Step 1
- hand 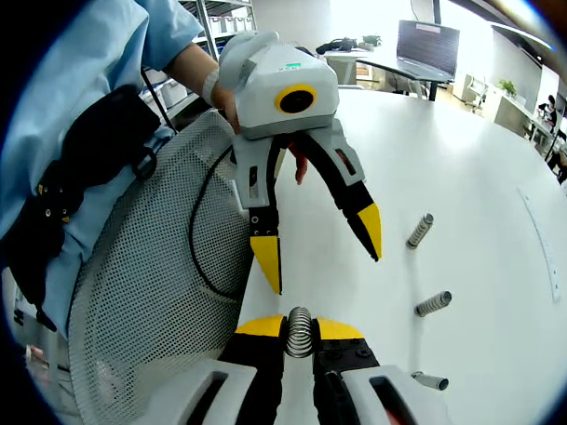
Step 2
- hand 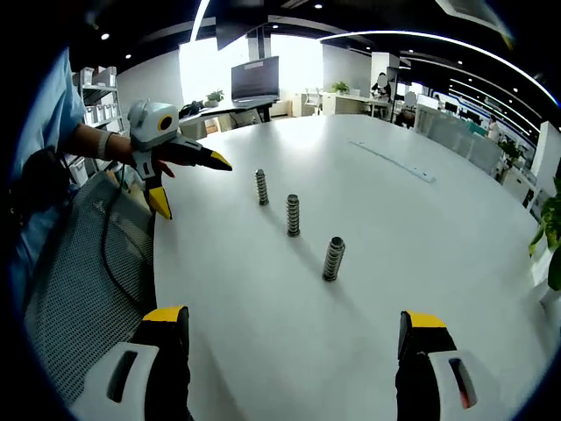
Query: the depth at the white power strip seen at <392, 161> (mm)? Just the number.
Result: 434
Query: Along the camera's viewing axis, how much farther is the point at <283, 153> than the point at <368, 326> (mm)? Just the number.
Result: 316
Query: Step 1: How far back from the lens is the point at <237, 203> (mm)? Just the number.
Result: 291
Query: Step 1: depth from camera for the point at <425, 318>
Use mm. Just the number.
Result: 152
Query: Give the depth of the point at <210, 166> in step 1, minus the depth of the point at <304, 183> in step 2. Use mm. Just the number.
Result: -88
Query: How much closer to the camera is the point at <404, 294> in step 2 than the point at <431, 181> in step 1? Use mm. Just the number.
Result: 95
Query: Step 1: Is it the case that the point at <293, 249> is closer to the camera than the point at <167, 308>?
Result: No
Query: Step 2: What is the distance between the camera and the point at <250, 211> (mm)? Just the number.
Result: 290
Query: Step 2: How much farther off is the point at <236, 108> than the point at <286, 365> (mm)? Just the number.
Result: 563
